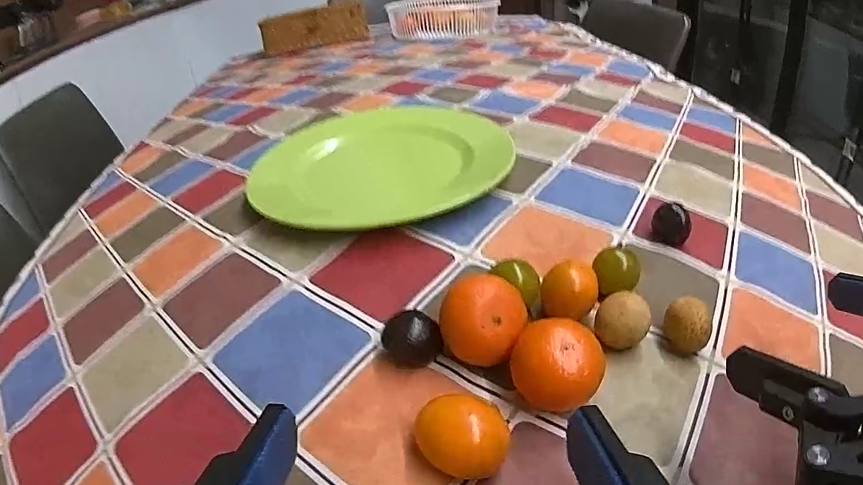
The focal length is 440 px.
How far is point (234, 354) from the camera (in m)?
0.222
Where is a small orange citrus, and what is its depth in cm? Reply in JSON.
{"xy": [558, 359], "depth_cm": 16.6}
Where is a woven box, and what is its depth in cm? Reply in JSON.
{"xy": [342, 21], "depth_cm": 86.5}
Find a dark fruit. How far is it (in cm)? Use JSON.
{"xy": [409, 337], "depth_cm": 19.9}
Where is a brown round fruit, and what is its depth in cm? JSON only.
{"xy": [622, 321], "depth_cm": 19.4}
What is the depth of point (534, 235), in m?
0.278
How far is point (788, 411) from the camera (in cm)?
10.2
